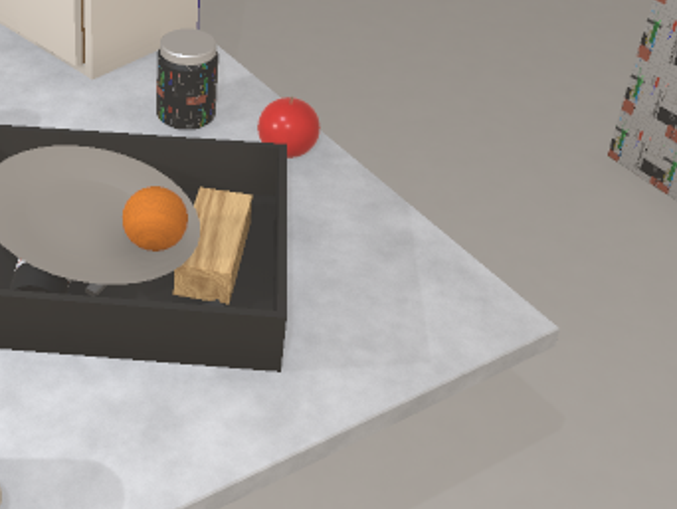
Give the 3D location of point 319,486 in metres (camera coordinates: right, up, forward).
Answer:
(-0.037, -0.404, 2.038)

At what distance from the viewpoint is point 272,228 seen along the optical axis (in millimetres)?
1329

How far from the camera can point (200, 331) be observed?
3.680ft

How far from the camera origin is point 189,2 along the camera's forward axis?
1.63 m

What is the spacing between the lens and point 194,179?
53.49 inches

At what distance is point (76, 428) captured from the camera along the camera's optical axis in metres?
1.07

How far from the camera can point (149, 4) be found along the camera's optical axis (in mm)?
1560

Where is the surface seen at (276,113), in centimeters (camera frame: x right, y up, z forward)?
(-7.7, 17.6, 140.2)

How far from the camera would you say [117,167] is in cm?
129.3

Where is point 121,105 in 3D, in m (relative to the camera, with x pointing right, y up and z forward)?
(-0.295, 0.202, 1.500)

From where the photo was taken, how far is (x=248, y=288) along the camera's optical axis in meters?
1.25

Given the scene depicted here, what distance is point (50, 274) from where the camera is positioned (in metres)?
1.14
